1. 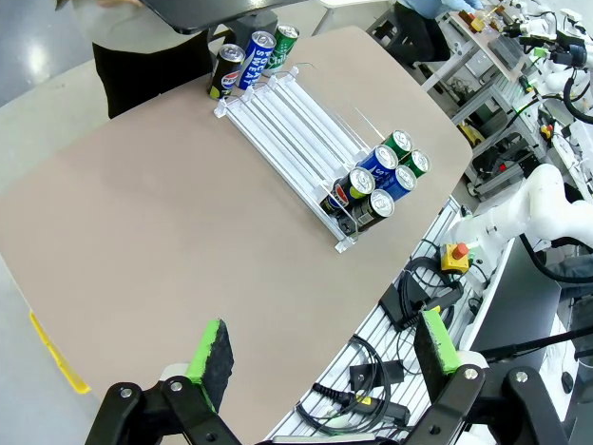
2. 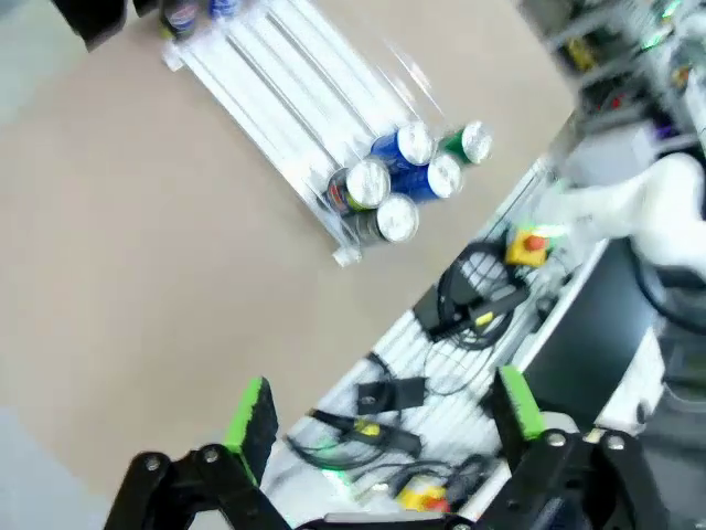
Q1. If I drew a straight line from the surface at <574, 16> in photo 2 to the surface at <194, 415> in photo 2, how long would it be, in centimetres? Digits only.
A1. 319.6

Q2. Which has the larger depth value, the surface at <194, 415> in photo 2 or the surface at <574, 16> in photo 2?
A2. surface at <574, 16> in photo 2

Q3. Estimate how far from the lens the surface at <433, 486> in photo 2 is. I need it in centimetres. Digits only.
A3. 73.5

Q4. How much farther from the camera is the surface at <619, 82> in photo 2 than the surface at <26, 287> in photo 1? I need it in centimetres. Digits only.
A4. 149.3

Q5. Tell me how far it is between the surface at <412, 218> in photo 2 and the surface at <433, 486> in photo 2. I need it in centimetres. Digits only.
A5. 59.0

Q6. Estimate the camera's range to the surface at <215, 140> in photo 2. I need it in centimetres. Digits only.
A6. 48.0

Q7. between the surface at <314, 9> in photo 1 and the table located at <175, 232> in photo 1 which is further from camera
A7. surface at <314, 9> in photo 1

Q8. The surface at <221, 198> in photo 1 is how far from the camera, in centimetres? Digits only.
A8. 59.9

